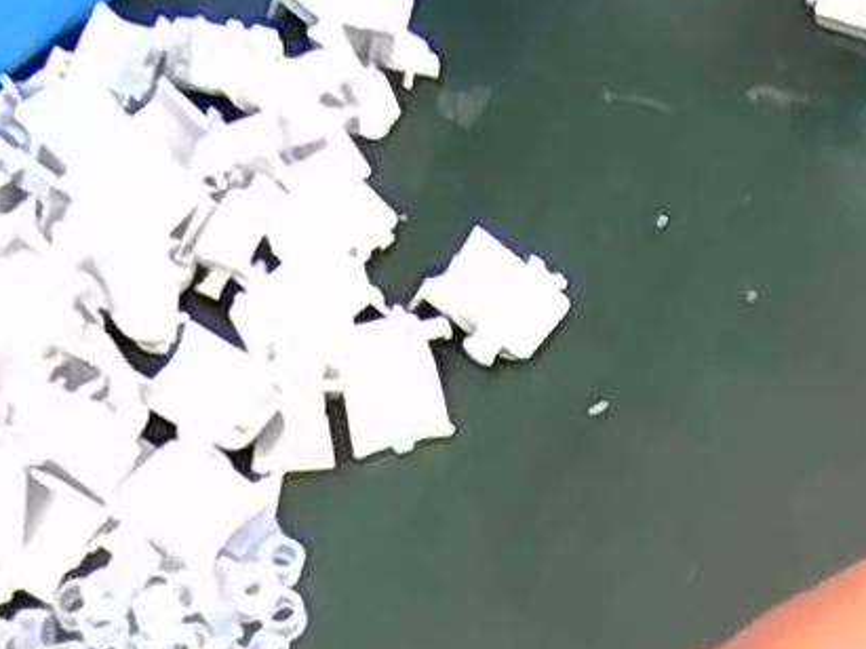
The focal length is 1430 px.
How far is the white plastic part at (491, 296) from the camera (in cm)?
33.0
